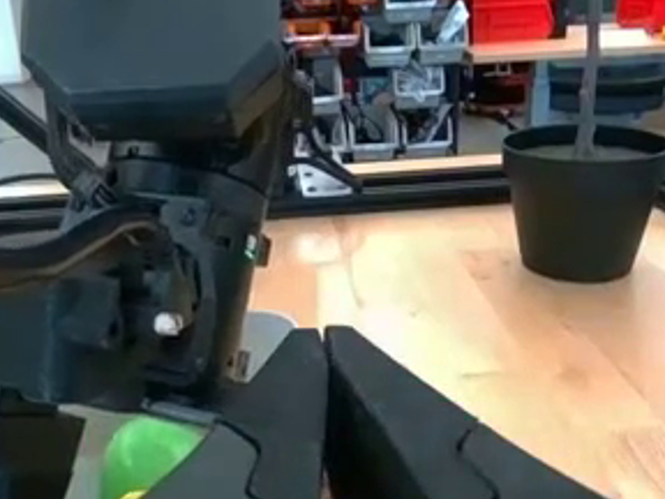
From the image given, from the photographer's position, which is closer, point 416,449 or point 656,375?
point 416,449

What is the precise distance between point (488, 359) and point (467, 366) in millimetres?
17

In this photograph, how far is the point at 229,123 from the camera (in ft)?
0.591

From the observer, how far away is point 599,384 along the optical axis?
45.2 cm

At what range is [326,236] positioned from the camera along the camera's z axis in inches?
27.44

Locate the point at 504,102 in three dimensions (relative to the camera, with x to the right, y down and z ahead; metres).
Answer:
(0.751, -0.655, 3.416)

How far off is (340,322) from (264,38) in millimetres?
378

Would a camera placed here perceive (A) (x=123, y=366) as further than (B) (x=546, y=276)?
No

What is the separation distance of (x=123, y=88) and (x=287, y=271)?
0.461 metres

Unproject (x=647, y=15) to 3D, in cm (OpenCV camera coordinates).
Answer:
(102.0, -77.0, 254.8)

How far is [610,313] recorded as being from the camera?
53.6 cm

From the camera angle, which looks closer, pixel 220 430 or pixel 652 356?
pixel 220 430

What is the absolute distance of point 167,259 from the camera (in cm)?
19.2

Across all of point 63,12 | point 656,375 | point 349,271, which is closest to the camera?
point 63,12

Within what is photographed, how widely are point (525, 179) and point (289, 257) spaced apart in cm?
20.5

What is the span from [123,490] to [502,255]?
1.371ft

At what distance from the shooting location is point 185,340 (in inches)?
8.41

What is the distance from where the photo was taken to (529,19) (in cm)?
245.4

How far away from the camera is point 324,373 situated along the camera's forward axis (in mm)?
88

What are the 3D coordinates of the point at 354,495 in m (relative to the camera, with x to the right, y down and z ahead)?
(0.002, 0.028, 0.085)

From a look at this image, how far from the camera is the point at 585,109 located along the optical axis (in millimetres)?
569

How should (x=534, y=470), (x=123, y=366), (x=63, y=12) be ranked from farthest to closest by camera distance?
(x=123, y=366)
(x=63, y=12)
(x=534, y=470)

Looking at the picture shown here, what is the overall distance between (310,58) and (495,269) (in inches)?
73.75
